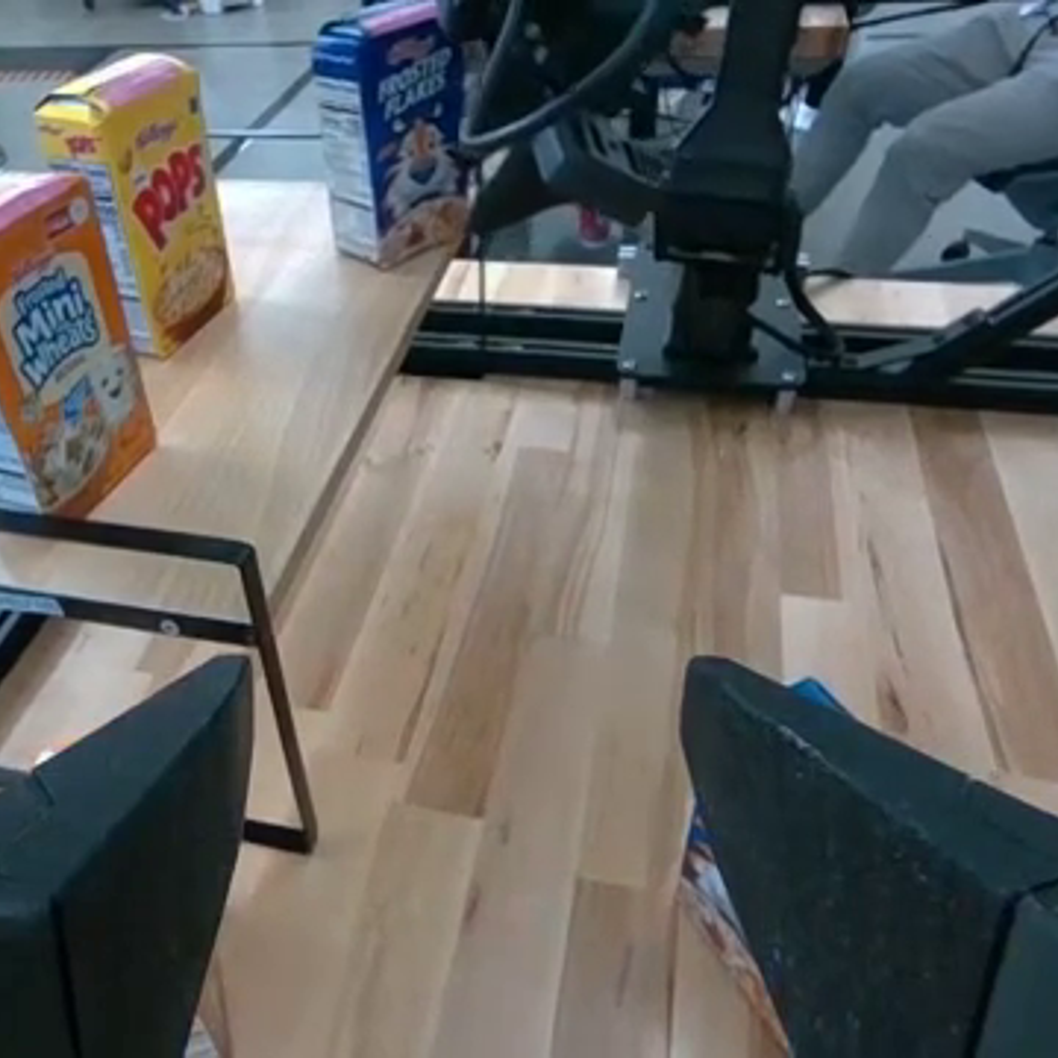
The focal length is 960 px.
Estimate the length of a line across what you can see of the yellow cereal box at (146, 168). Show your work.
Actual size: about 13.0 cm
Edges: (99, 72), (216, 312)
Size in pixels = sqrt((216 - 99)^2 + (312 - 72)^2) = 267 px
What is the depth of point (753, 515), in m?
0.582
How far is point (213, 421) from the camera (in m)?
0.437
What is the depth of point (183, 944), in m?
0.082
